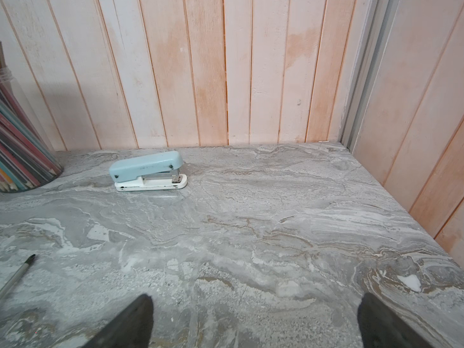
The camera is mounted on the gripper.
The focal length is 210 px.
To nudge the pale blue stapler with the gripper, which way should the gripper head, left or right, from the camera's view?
left
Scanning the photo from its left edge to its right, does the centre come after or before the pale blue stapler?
after
